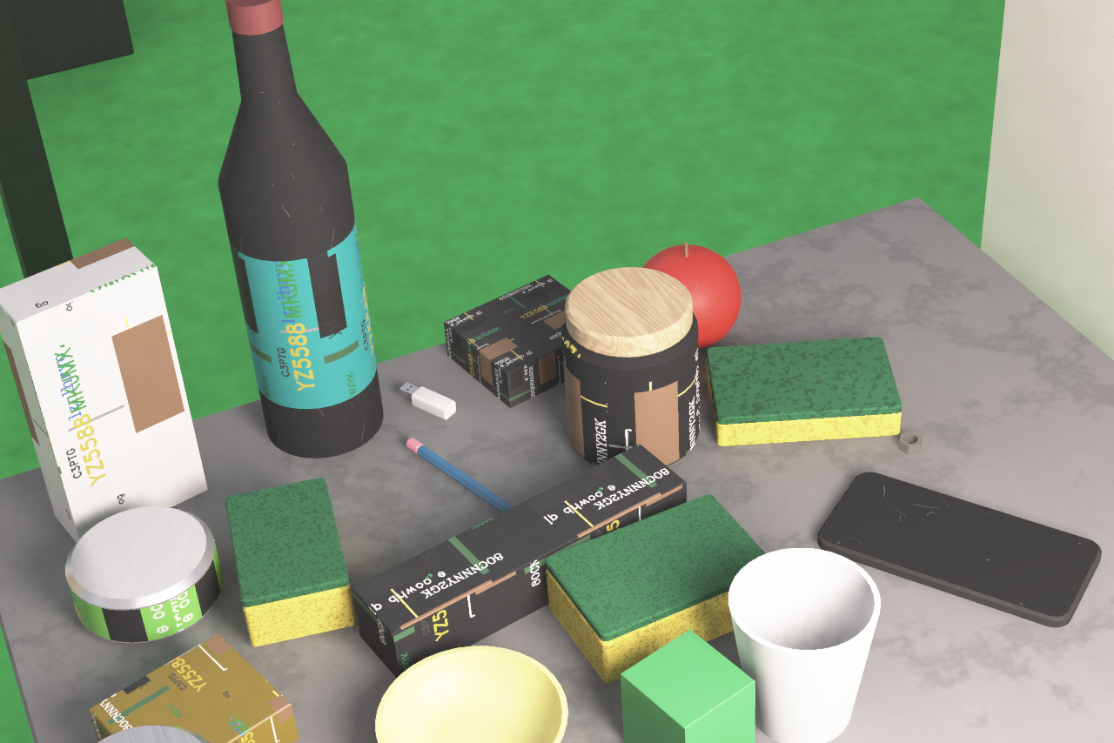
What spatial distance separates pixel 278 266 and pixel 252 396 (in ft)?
5.051

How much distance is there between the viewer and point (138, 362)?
1059mm

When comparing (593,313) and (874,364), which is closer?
(593,313)

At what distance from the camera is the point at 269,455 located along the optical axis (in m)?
1.162

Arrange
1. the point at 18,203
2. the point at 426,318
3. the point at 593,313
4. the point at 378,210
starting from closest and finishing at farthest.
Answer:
1. the point at 593,313
2. the point at 18,203
3. the point at 426,318
4. the point at 378,210

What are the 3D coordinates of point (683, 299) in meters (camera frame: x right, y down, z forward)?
(0.075, -0.043, 1.089)

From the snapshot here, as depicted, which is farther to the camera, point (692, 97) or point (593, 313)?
point (692, 97)

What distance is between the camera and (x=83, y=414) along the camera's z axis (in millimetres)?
1053

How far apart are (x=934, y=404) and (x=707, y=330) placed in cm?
15.2

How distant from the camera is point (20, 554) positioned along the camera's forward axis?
1100 millimetres

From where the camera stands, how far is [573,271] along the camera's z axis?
9.136ft

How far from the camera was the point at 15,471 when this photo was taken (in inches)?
97.60

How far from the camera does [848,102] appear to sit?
314.6 centimetres

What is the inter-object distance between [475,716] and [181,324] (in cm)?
185.3

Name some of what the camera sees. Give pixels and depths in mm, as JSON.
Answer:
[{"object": "can", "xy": [144, 574], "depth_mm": 1029}]

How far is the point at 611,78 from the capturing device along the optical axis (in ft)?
10.698

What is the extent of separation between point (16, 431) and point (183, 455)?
60.19 inches

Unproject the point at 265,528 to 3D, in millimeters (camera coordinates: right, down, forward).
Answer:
(-167, 90, 1050)
